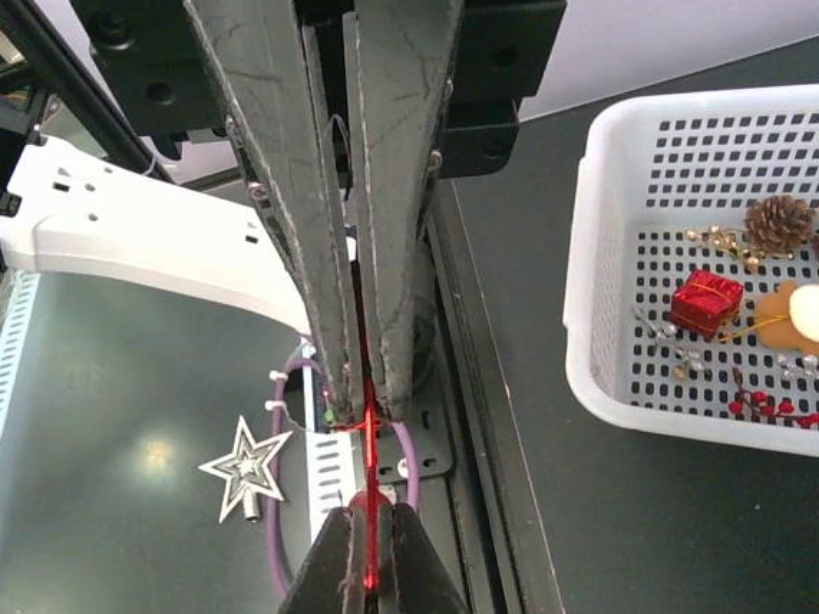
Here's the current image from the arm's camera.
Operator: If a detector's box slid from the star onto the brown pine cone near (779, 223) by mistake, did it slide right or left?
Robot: right
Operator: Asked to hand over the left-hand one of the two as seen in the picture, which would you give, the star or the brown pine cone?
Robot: the star
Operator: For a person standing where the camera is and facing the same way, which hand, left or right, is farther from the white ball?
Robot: left
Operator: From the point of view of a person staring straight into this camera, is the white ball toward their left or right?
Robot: left
